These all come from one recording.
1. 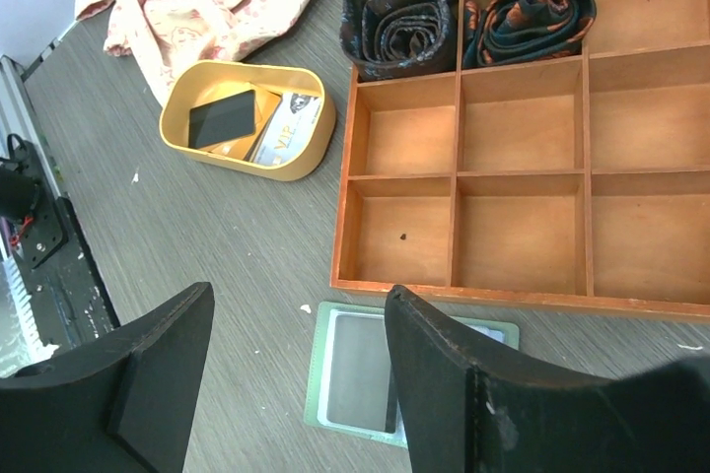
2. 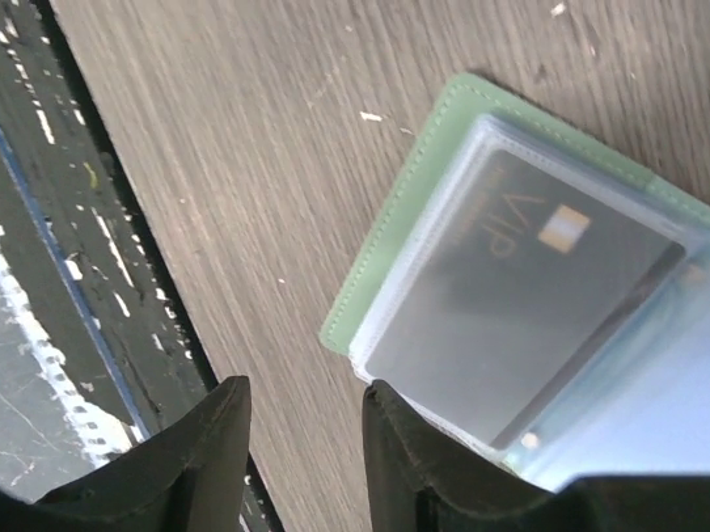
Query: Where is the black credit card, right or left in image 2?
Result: Right
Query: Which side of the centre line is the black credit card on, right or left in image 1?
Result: Left
